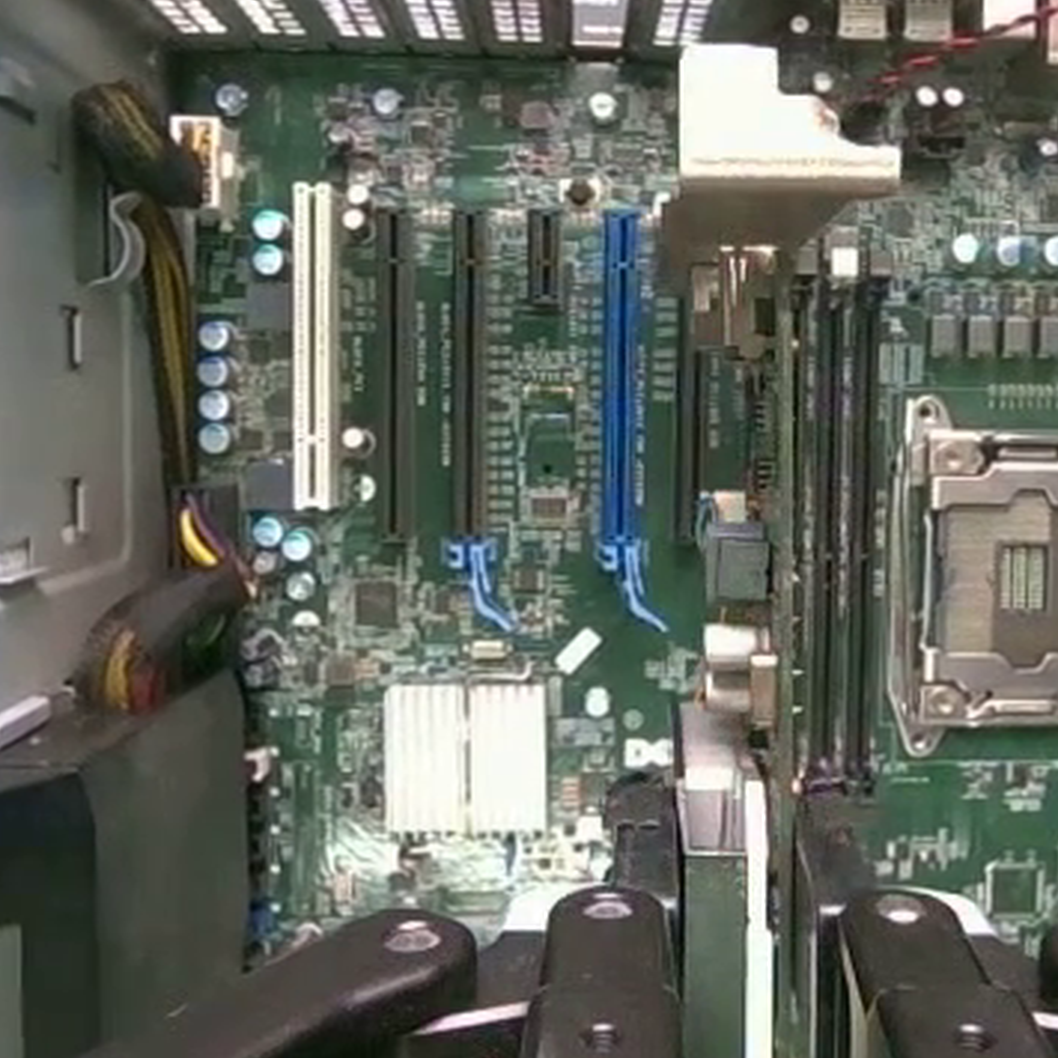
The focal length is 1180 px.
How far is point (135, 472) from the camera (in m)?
0.297
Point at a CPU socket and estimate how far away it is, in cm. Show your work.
Position in the image: (1017, 531)
Opposite edges: (1019, 433), (1019, 725)
Size in the image = 725 − 433 = 292 px
True size ≈ 8.3 cm
Distance from the camera = focal length × true size ÷ size in the image = 1180 × 8.3 ÷ 292 = 33.5 cm
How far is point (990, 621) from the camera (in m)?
0.333
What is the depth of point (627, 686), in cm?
32.9
